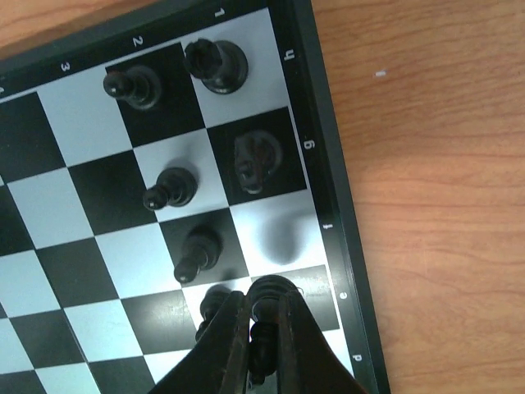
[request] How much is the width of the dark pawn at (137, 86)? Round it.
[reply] 2 centimeters
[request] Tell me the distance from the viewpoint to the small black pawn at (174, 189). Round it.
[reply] 12 centimeters
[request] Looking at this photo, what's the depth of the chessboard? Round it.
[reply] 13 centimeters
